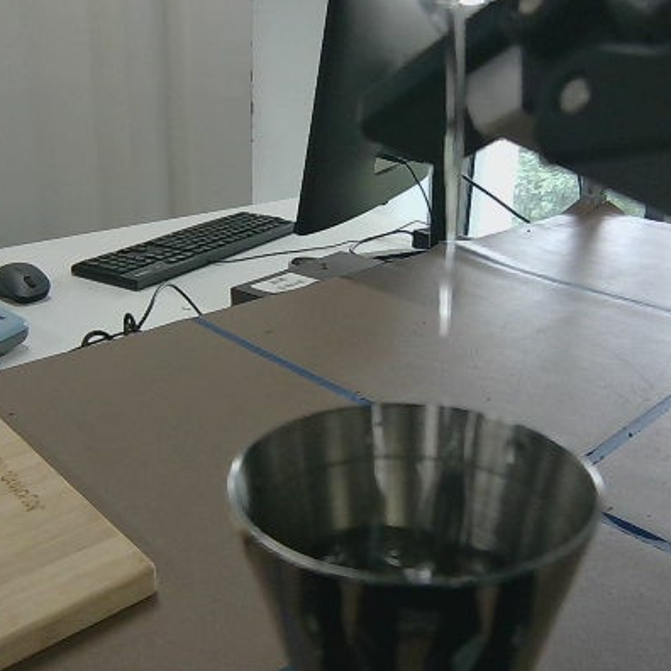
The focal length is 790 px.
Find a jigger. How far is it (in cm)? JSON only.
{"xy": [415, 532], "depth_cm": 20.9}
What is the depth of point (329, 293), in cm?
85.9
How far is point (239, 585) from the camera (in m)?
0.416
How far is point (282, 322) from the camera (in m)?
0.772
